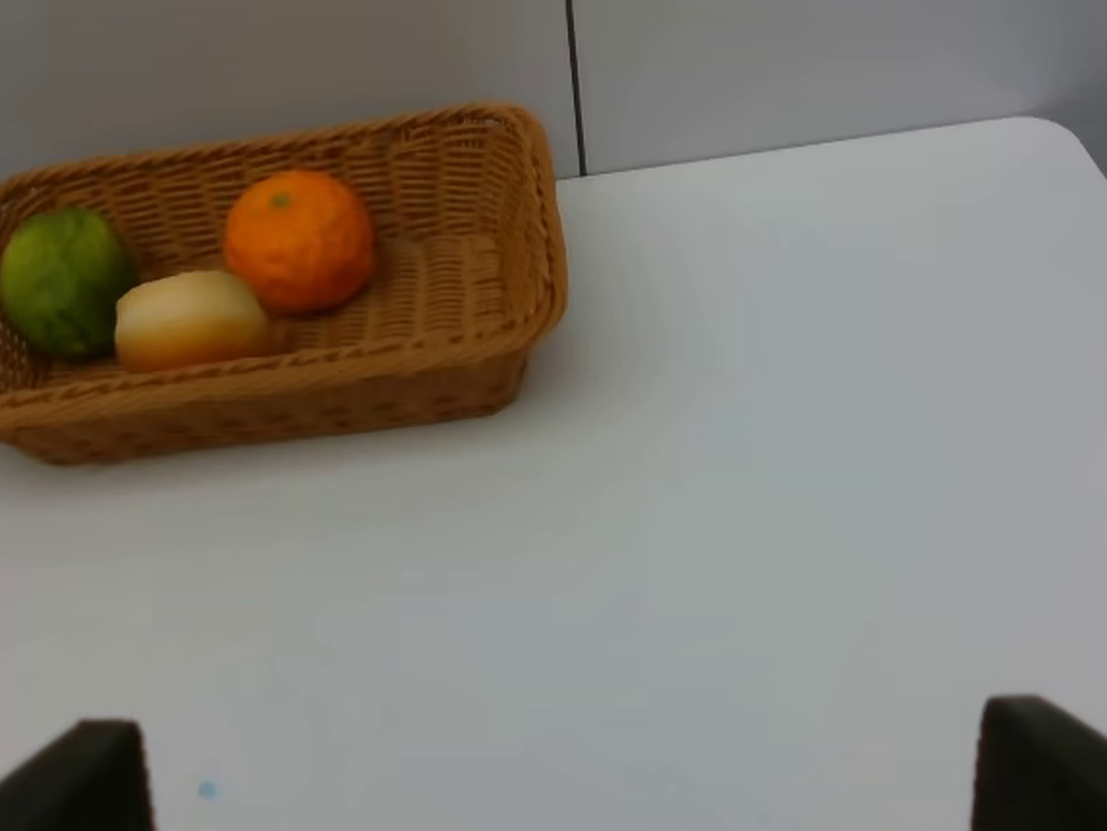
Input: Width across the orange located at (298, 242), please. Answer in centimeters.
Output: About 7 cm across.
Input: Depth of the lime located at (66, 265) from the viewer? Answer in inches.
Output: It's roughly 22 in from the lens.
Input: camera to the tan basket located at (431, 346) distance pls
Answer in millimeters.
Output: It's roughly 486 mm from the lens.
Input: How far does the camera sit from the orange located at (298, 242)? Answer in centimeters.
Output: 56 cm, roughly.
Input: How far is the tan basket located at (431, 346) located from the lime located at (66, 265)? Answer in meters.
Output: I'd say 0.19 m.
